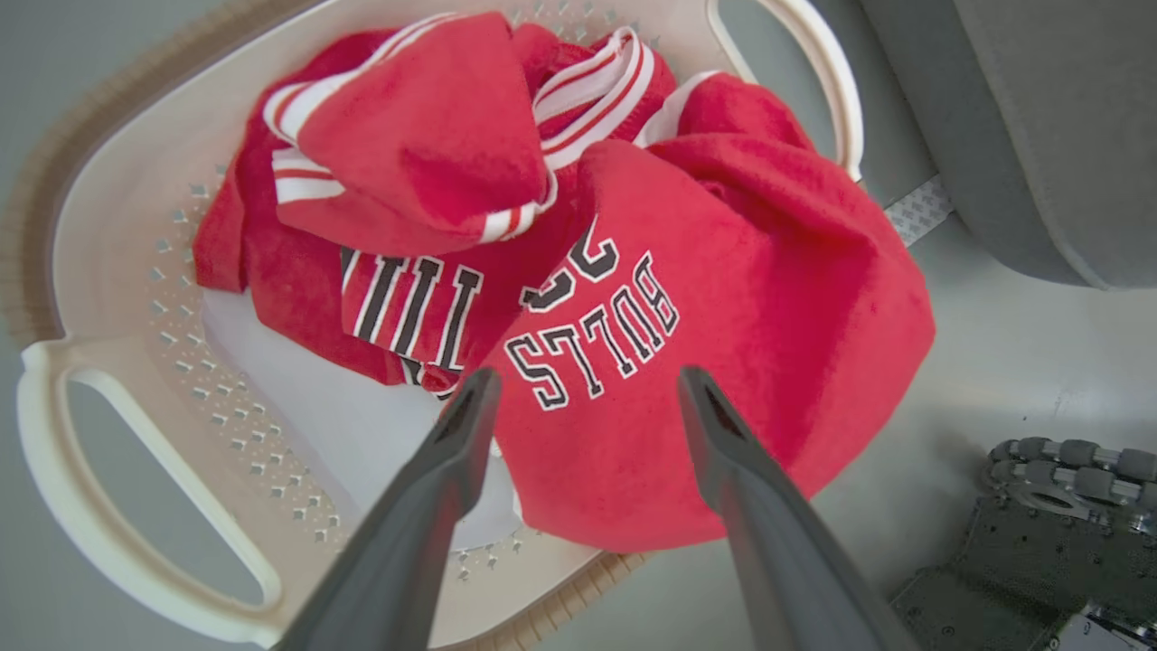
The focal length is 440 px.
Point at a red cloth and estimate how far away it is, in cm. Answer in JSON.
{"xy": [741, 272], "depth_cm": 15.9}
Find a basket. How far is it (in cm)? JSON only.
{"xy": [118, 182], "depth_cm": 14.0}
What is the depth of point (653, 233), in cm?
14.6
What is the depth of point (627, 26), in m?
0.223
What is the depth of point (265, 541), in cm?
15.9
